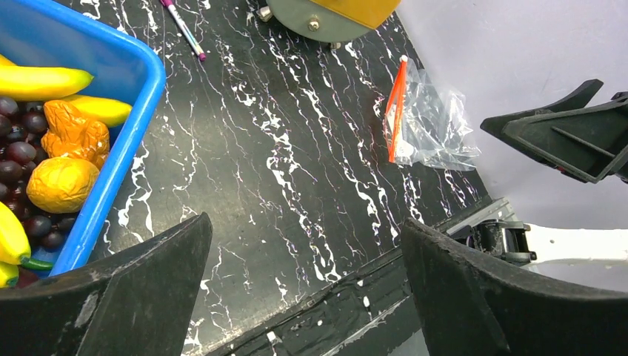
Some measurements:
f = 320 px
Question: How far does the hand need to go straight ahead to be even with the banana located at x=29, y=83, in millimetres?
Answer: 186 mm

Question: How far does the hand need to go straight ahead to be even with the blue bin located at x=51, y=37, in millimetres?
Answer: 226 mm

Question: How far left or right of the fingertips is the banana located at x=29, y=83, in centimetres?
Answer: left: 27.0 cm

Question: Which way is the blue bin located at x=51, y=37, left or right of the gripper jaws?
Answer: left

